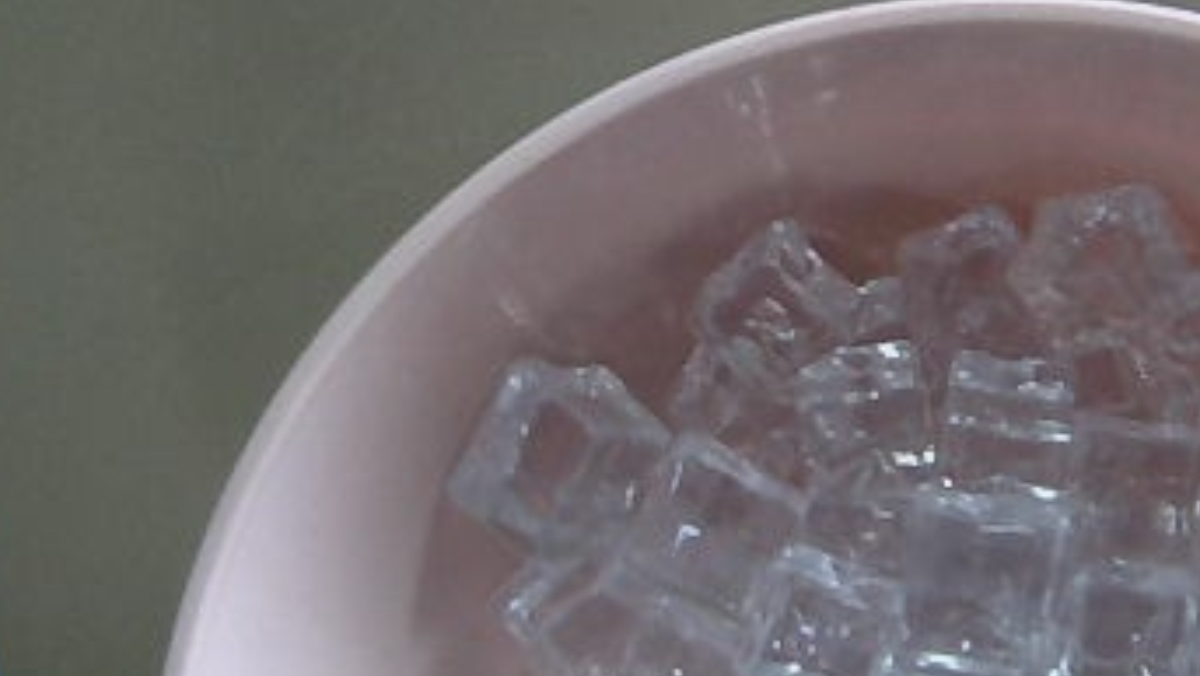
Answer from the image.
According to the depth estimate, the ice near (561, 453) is 0.25 metres from the camera.
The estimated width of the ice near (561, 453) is 0.03 metres.
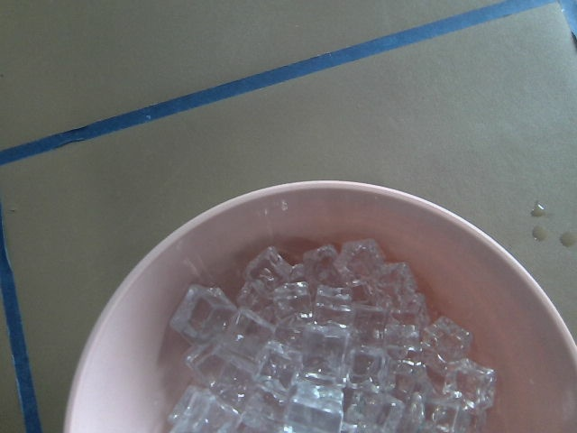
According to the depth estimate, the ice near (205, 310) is 0.22 metres from the camera.
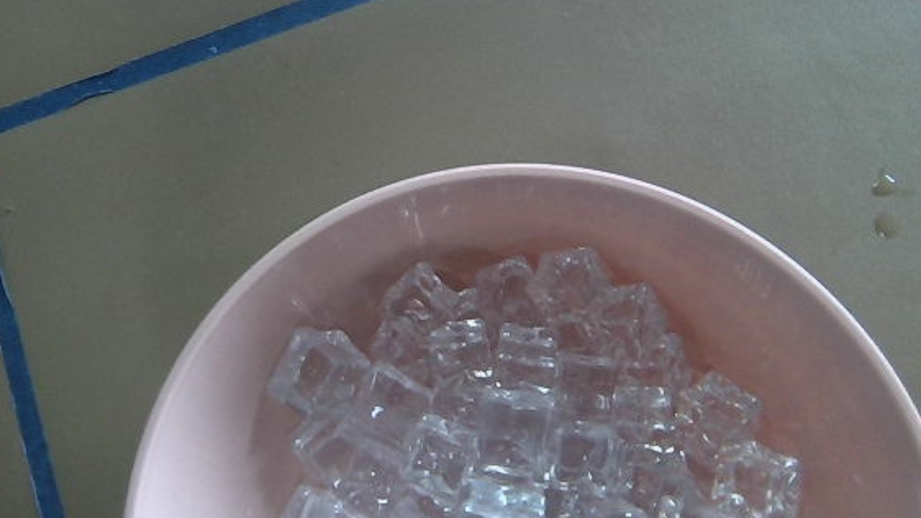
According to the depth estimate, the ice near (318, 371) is 0.25 metres from the camera.
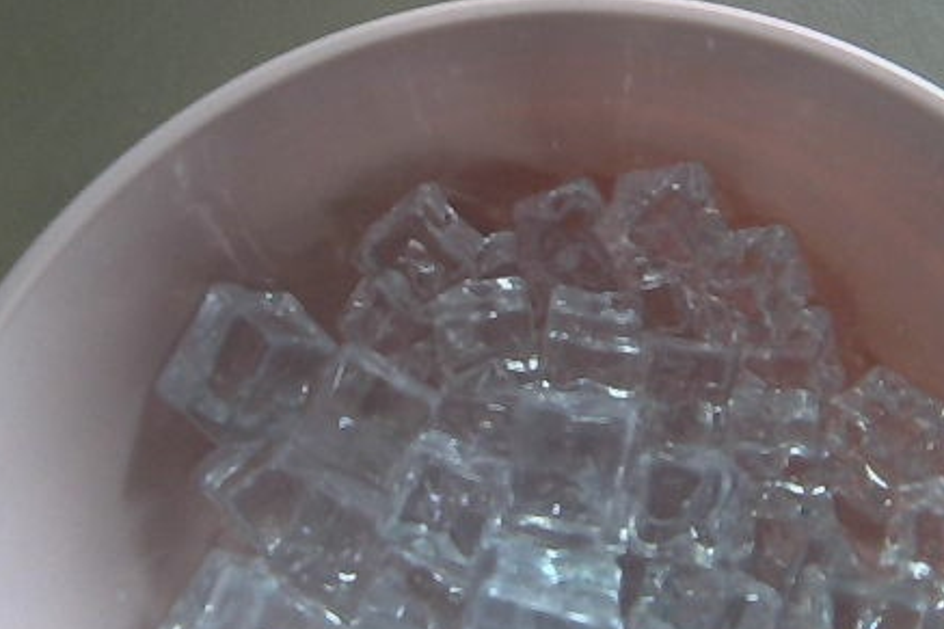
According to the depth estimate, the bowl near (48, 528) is 0.17 metres from the camera.
